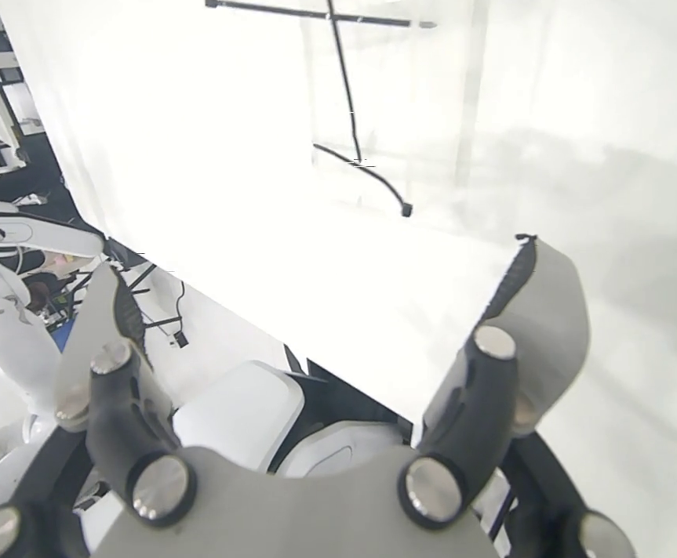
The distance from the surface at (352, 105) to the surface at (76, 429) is 175 mm.
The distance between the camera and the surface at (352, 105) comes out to 179 mm.
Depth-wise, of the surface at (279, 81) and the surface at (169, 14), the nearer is the surface at (279, 81).
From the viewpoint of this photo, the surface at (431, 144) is 168 mm away.
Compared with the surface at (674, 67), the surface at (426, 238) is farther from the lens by 81 mm.
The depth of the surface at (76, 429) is 77 mm.
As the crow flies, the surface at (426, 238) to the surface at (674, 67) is 107 mm.
